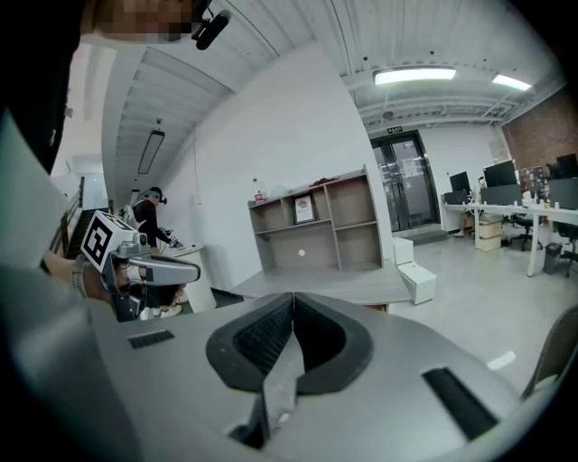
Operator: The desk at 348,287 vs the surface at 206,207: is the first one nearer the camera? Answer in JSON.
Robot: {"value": true}
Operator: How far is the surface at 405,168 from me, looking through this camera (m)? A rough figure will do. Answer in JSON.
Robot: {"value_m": 2.59}
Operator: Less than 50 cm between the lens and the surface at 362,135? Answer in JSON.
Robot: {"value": false}
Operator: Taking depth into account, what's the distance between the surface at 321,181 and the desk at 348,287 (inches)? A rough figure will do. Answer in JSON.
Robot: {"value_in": 25}
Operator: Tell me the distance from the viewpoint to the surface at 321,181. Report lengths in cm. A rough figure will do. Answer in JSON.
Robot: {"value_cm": 83}
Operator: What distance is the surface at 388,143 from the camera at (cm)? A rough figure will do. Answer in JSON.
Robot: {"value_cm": 266}
